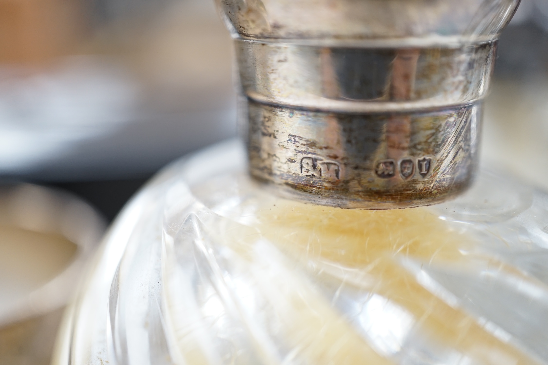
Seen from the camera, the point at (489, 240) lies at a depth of 83 millimetres.
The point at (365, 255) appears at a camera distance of 82 millimetres.
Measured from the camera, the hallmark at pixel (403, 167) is 81 millimetres away.
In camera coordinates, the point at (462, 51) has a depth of 78 millimetres.
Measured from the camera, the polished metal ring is 79 millimetres away.
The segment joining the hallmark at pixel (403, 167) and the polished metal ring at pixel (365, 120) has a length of 7 millimetres.
